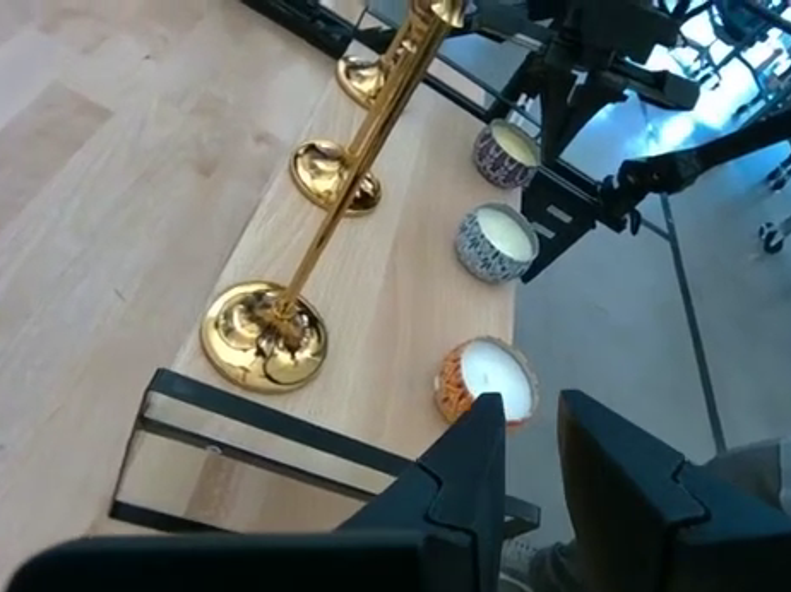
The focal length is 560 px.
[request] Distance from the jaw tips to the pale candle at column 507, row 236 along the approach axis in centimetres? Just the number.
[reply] 32.8
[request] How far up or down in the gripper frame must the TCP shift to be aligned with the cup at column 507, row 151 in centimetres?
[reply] up by 2.3
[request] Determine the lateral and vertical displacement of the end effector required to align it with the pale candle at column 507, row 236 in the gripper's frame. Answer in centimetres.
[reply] right by 1.4 and down by 3.5
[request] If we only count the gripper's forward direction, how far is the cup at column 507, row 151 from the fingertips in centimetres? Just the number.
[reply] 42.1
